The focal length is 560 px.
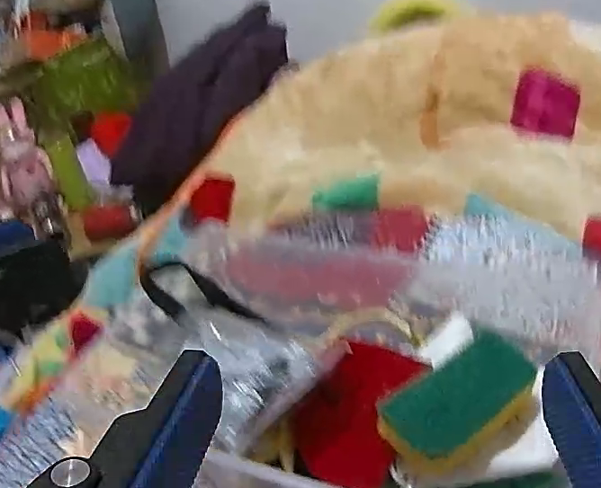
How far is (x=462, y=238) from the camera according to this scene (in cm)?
47.7

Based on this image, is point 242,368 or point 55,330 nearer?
point 242,368

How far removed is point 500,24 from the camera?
70.2 cm

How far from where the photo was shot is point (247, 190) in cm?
73.8

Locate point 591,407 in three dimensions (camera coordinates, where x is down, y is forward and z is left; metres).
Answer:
(0.031, 0.089, -0.052)

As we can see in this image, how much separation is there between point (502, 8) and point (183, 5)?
1.032 m

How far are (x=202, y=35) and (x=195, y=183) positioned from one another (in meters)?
1.171

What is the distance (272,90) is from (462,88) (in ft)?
1.077

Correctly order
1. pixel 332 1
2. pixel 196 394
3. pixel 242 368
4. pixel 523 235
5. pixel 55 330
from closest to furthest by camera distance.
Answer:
pixel 196 394 < pixel 242 368 < pixel 523 235 < pixel 55 330 < pixel 332 1

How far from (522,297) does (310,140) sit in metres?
0.434

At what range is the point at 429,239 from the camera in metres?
0.486

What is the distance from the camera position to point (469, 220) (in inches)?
19.52

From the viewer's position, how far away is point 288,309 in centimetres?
41.8

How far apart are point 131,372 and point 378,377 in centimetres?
20.9

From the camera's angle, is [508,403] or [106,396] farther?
[106,396]

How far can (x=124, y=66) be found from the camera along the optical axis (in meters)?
1.731

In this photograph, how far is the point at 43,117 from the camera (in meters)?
1.590

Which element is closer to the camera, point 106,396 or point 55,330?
point 106,396

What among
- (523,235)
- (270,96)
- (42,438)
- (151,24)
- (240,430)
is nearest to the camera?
(240,430)

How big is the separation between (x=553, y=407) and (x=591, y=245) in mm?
451

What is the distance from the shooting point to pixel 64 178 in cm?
112.2

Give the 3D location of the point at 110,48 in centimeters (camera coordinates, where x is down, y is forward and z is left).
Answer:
(-62.5, 167.4, 63.9)

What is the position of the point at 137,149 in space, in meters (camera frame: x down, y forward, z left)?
(-0.160, 0.930, 0.286)
